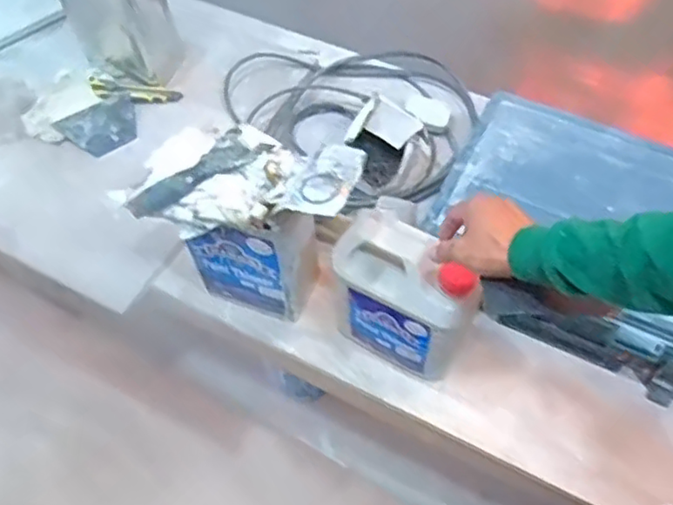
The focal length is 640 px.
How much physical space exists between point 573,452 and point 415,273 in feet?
1.16

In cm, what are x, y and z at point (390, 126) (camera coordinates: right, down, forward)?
(9.0, -21.0, 107.0)

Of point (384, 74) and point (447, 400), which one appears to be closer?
point (447, 400)

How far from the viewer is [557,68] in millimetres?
1291

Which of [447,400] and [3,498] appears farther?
[3,498]

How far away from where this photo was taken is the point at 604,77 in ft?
4.01

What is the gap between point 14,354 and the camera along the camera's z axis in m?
1.63

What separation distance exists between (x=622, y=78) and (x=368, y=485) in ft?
3.32

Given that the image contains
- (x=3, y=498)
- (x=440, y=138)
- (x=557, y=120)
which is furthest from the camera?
(x=3, y=498)

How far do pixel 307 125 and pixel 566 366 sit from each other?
61.3cm

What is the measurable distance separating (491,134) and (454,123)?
0.598 feet

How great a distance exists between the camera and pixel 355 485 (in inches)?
58.08

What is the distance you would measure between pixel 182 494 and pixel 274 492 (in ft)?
0.69

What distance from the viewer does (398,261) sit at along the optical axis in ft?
2.52

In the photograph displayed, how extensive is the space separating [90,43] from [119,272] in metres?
0.52

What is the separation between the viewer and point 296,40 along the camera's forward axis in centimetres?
131.2

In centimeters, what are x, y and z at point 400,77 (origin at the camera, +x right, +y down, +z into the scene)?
(12.2, -33.6, 123.5)

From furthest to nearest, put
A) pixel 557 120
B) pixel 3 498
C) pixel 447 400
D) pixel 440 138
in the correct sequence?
pixel 3 498, pixel 440 138, pixel 557 120, pixel 447 400

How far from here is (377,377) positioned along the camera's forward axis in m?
0.93

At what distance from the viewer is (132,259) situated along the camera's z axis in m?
1.01

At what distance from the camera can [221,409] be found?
1553 millimetres

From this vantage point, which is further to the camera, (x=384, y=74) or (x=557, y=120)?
(x=384, y=74)

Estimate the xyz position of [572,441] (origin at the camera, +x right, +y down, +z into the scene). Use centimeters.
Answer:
(32.4, 26.0, 88.0)
